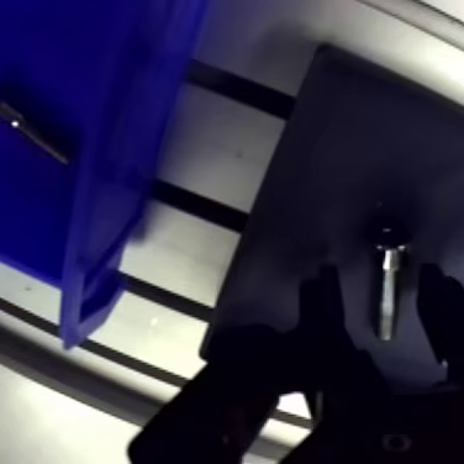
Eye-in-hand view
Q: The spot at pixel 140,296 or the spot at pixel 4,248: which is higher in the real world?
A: The spot at pixel 4,248.
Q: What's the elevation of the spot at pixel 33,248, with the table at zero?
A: 0.028m.
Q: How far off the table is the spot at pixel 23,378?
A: 0.016m.
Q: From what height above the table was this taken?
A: 0.168m.
